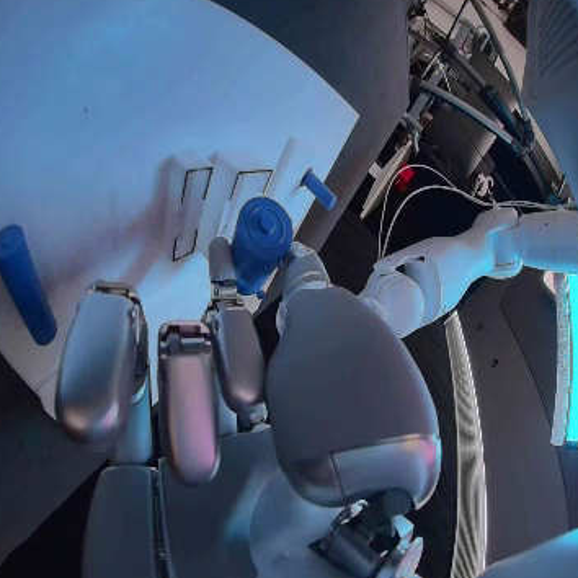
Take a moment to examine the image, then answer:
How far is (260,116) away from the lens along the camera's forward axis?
134mm

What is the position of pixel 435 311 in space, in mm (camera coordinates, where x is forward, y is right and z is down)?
(325, 245, 27)

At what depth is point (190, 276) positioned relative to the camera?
0.18 metres

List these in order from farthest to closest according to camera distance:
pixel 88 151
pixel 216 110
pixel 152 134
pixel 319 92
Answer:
pixel 319 92 > pixel 216 110 > pixel 152 134 > pixel 88 151

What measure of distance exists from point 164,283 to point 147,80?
0.395 ft

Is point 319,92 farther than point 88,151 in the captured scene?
Yes

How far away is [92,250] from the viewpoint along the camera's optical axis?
8.3 cm

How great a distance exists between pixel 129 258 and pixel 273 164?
5.19 inches

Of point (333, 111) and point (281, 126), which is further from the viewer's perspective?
point (333, 111)

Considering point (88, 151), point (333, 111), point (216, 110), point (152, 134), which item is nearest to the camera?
point (88, 151)

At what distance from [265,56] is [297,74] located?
41mm

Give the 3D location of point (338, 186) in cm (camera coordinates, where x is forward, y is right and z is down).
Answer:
(45.2, 10.8, -17.5)

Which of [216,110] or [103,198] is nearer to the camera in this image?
[103,198]

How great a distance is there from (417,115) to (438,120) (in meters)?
0.23

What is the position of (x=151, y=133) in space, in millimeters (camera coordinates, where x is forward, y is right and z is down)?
(79, -61, -58)

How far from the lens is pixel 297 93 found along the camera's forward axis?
14.8 cm

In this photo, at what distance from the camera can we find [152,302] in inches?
6.11

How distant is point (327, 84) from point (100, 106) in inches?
7.30

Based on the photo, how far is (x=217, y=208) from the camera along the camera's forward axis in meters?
0.14

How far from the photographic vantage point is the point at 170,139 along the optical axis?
90mm

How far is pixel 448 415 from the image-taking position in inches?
64.25

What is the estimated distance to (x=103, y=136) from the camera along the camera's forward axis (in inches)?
2.37

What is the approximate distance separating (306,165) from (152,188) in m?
0.18
